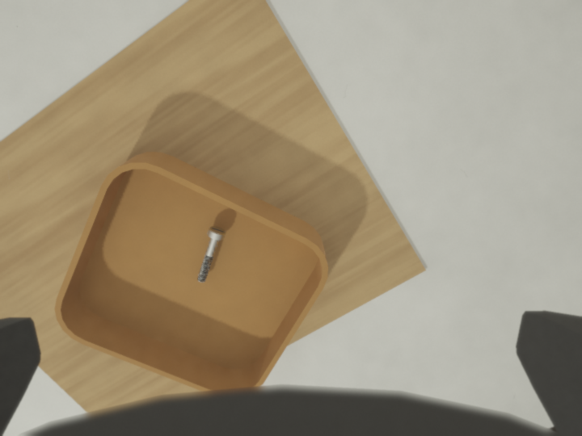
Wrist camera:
The bolt at <210, 251> has a depth from the camera of 27.9 centimeters.
Of point <124, 52> and the tray at <158, 266>, the more distant from the viewpoint is the tray at <158, 266>.
Between point <488, 2> and point <485, 357>, the one closer to the camera is point <488, 2>.
The depth at point <412, 242> is 29.4 centimeters.
The tray at <158, 266> and point <276, 233> are 8.4 centimeters apart.
Relative to the camera, point <419, 142> sits at a depth of 27.0 centimeters.
